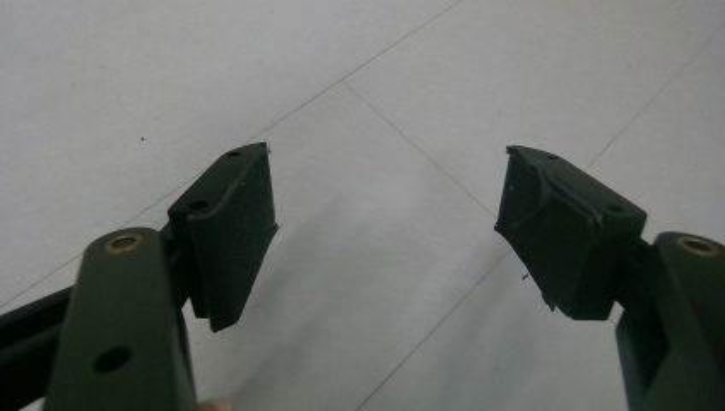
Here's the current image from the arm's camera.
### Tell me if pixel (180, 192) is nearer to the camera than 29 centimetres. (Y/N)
Y.

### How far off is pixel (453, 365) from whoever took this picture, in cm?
Estimated at 10.8 centimetres.

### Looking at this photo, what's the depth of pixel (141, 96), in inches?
Around 5.7 inches.

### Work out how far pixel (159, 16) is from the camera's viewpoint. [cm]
Somewhere near 16.5 centimetres.

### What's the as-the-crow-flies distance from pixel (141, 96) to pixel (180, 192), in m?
About 0.049 metres, straight-line.

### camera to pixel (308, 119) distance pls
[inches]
Roughly 5.7 inches.

